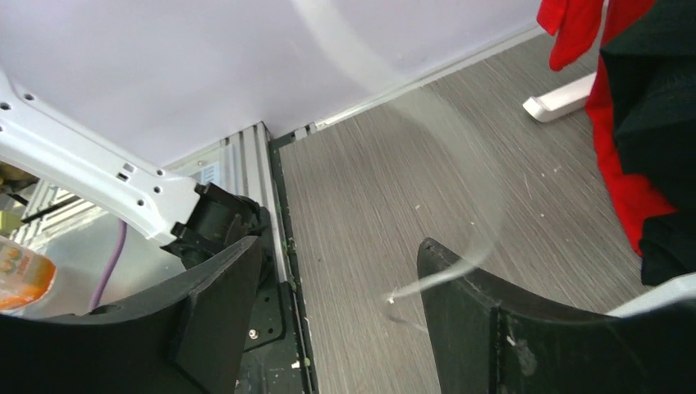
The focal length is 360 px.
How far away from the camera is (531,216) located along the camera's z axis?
15.35 inches

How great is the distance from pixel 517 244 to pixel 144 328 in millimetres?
385

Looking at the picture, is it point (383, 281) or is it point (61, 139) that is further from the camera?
point (383, 281)

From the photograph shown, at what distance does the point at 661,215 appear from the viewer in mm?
324

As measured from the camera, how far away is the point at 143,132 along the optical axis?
63.3cm

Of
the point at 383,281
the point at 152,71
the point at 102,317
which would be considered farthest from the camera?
the point at 152,71

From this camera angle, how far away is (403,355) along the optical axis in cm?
35.1

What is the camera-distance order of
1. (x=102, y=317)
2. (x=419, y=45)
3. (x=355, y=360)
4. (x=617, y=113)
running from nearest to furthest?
(x=102, y=317) < (x=617, y=113) < (x=355, y=360) < (x=419, y=45)

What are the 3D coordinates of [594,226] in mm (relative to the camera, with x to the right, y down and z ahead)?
(257, 26, 360)

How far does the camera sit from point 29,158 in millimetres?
279

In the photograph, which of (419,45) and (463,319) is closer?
(463,319)

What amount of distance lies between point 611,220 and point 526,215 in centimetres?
7.8

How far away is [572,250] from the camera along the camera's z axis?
354 millimetres

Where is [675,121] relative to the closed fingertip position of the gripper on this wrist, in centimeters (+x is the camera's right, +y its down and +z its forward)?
(15.2, -5.4, 0.9)

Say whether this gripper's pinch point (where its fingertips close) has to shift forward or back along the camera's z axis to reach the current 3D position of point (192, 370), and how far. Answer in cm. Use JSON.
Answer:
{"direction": "back", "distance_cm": 6.6}

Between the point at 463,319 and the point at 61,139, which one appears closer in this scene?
the point at 463,319

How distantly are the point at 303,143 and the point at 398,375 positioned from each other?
38.5 centimetres

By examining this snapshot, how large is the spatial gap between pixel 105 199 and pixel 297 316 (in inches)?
9.16

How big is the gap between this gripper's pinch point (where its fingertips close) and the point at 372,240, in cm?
29.6

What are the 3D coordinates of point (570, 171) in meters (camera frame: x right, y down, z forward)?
(0.260, -0.035, 0.405)

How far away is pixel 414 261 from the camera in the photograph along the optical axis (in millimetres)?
405

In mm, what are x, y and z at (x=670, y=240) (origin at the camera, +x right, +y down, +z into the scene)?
(287, 35, 308)

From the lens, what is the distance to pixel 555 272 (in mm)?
348

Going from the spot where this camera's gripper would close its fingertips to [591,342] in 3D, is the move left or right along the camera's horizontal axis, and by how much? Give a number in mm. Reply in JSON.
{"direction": "right", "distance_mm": 36}

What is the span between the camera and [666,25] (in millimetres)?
147

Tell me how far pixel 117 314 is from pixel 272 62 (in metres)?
0.590

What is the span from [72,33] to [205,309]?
593 mm
